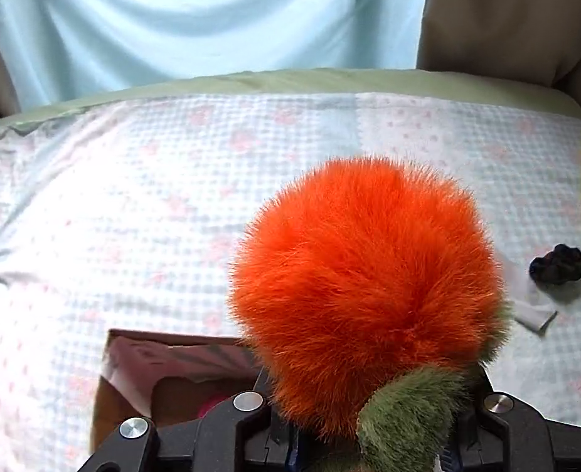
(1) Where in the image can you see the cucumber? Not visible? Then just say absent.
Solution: absent
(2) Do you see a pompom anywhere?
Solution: yes
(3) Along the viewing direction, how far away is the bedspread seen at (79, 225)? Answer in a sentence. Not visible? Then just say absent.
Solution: The z-distance from the camera to the bedspread seen at (79, 225) is 0.588 meters.
